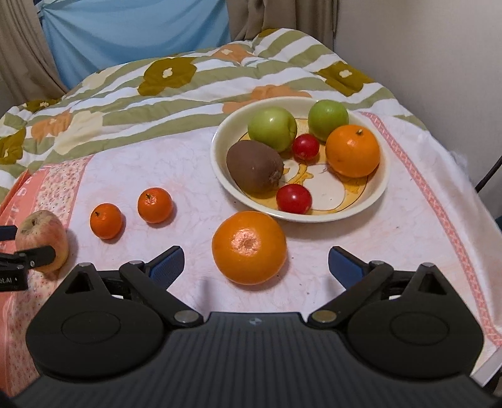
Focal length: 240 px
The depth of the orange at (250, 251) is 16 cm.
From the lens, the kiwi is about 22 cm away.
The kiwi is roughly 6 cm across.
